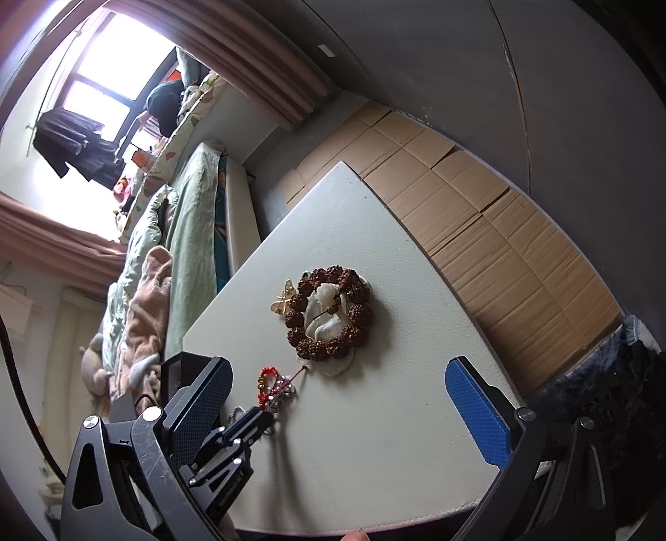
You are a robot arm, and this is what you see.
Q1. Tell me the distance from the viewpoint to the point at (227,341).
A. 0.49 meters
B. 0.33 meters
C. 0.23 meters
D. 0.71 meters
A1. B

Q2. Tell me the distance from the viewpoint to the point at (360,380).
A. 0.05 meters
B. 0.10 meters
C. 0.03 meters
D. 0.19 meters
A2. D

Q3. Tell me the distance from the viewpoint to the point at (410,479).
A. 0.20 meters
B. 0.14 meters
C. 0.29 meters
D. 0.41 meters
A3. B

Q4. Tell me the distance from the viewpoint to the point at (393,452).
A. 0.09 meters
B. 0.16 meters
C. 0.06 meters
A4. B

